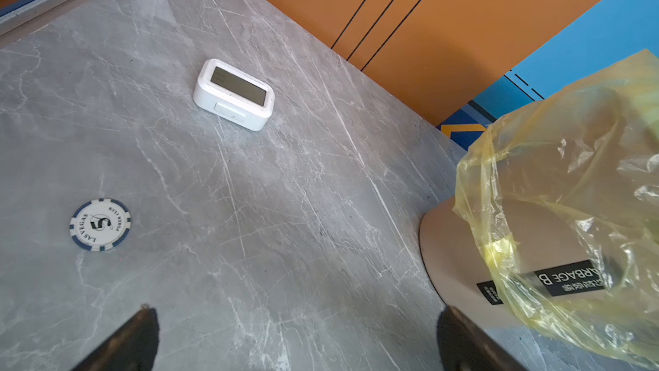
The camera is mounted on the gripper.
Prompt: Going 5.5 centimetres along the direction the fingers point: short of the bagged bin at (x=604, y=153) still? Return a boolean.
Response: True

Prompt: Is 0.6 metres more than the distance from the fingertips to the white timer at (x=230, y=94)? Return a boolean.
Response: True

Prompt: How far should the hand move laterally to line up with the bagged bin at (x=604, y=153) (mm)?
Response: Something like 234 millimetres right.

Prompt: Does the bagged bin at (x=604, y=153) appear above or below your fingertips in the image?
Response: In the image, the bagged bin at (x=604, y=153) is above the fingertips.

